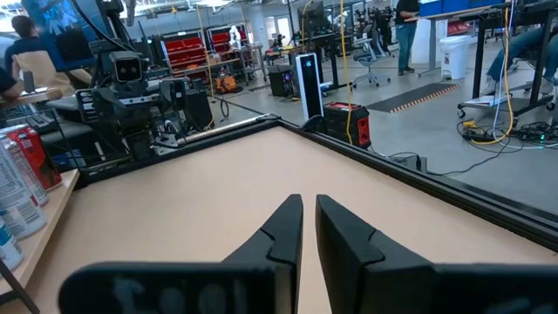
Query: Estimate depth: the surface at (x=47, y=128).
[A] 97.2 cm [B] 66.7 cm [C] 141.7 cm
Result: [A] 97.2 cm
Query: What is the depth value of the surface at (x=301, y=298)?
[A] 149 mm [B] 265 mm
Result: [B] 265 mm
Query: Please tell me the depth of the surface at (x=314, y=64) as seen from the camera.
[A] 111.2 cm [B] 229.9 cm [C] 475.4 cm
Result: [B] 229.9 cm
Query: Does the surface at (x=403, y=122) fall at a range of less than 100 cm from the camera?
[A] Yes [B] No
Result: [B] No
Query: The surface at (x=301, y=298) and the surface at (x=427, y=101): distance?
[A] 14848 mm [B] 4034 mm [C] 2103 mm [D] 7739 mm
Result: [B] 4034 mm
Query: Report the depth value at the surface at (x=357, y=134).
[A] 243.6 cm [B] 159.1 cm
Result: [A] 243.6 cm
